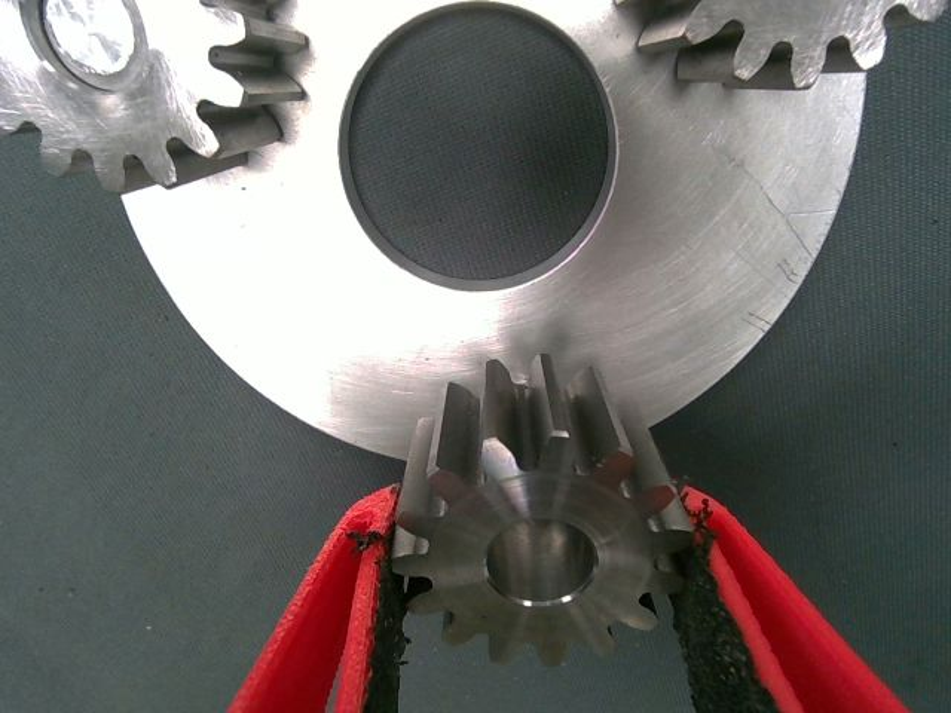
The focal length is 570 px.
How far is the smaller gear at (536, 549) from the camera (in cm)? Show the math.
Physical size ≈ 4.5 cm
Edge pixels: (510, 658), (579, 376)
Size in pixels = √((579 − 510)² + (658 − 376)²) = 290 px
Distance from the camera = focal length × physical size / size in pixels = 570 × 4.5 / 290 = 8.8 cm
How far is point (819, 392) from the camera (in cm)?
13.2
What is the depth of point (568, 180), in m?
0.11
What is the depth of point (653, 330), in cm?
11.6
